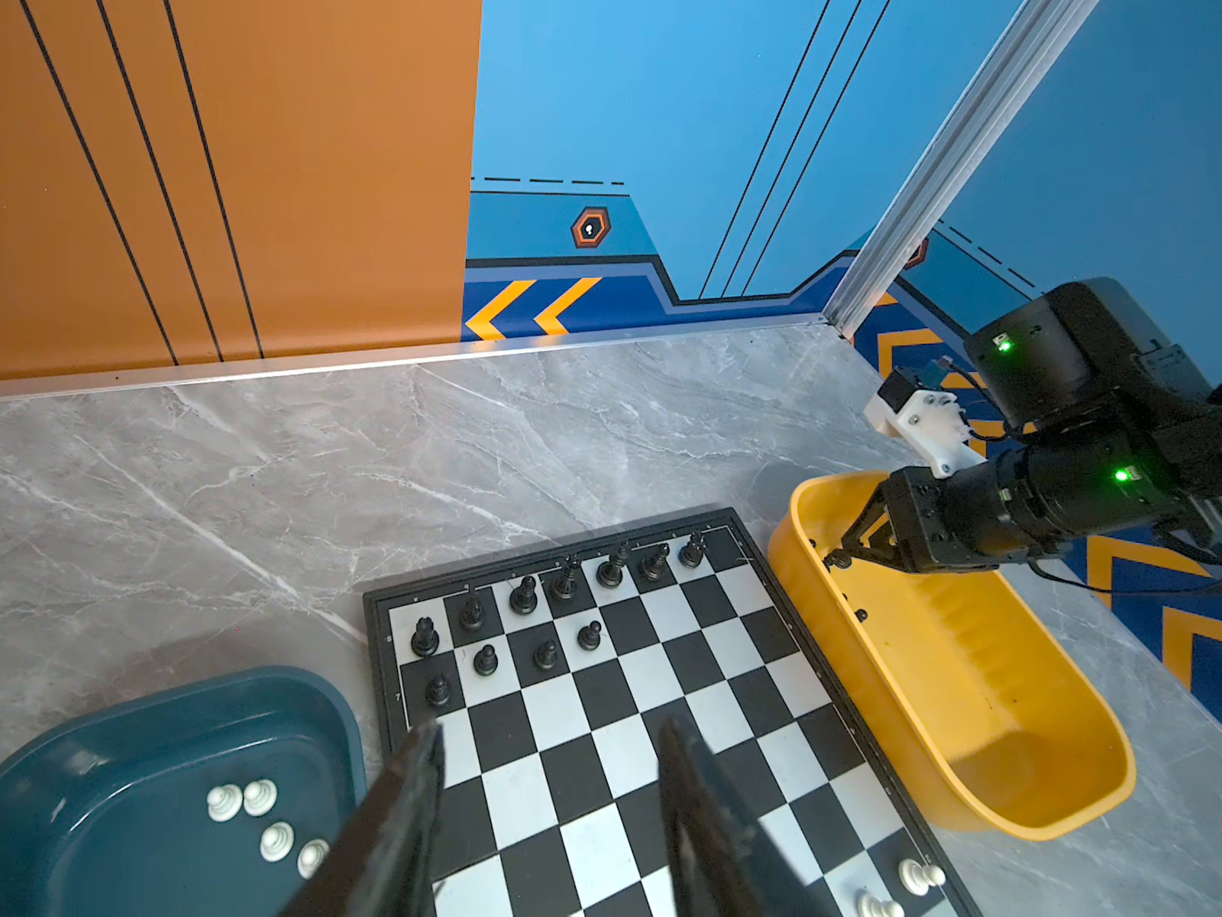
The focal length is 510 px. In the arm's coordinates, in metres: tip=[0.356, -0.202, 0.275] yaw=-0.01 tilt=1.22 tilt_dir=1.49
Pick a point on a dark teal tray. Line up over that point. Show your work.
Dark teal tray: pixel (99, 763)
Spot straight below the gripper: (448, 889)
Gap right in the picture: about -0.181 m
Gap up in the picture: about 0.043 m
Picture right, in the arm's axes = (cos(yaw), sin(yaw)) = (cos(-0.01), sin(-0.01)) = (1.000, -0.010)
Picture up, in the arm's axes = (-sin(yaw), cos(yaw)) = (0.010, 1.000)
Move = gap right * picture right + gap up * picture up = -0.181 * (1.000, -0.010) + 0.043 * (0.010, 1.000) = (-0.181, 0.045) m
Goal = tip + move = (0.356, -0.202) + (-0.181, 0.045) = (0.175, -0.157) m
Length of the move = sqrt((-0.181)^2 + 0.045^2) = 0.187 m
Lined up before moving (within 0.02 m)? 0.187 >= 0.02, so no
